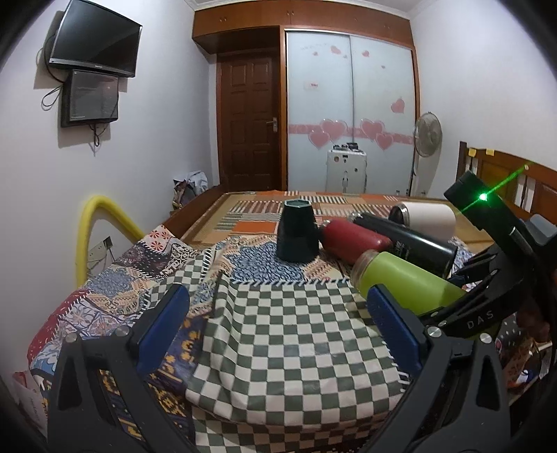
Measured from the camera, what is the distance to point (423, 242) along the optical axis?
0.834 ft

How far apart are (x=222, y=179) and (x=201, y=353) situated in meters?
2.877

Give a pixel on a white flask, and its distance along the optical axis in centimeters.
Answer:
[426, 216], 31.7 centimeters

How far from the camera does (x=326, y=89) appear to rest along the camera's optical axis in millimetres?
1812

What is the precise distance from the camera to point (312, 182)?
2.217 m

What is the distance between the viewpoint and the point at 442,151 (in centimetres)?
150.6

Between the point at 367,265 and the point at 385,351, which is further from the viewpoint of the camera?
the point at 367,265

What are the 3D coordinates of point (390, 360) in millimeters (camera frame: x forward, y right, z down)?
(151, 105, 127)

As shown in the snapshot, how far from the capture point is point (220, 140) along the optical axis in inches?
103.88

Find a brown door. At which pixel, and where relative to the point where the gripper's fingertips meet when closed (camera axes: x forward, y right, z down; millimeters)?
(249,125), offset (2410, -377, -1305)

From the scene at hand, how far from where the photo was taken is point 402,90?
169.6 centimetres

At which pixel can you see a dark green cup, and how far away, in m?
(297, 232), 0.323 m

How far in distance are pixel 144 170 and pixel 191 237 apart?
91.5 cm

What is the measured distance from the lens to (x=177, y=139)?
1768 mm

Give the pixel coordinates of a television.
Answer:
(96, 38)

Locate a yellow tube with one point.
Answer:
(100, 201)

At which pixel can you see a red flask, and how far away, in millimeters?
[352,239], 294 millimeters

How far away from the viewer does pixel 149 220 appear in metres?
1.414

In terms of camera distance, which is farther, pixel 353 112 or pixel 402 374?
pixel 353 112

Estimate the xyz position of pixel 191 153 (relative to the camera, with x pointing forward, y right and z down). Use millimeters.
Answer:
(2107, -951, -774)

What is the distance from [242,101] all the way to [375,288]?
287.3cm

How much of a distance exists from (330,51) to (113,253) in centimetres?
255.9

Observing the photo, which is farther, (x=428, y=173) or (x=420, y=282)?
(x=428, y=173)
